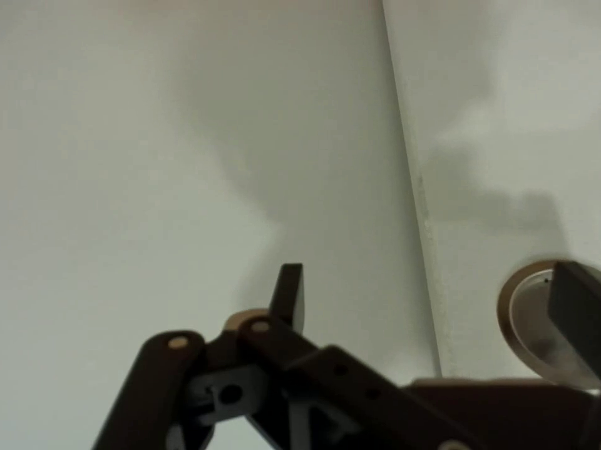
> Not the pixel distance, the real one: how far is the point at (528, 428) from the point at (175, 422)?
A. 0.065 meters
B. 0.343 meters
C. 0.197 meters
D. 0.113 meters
A
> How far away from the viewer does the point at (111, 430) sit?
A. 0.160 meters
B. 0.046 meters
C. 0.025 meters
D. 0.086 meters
D
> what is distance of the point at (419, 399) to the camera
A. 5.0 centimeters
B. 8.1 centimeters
B
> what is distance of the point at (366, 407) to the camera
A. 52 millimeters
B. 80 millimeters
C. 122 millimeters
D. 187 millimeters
B
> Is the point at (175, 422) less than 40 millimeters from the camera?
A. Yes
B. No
B
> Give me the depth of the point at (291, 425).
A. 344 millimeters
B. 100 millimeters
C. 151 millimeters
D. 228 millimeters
B
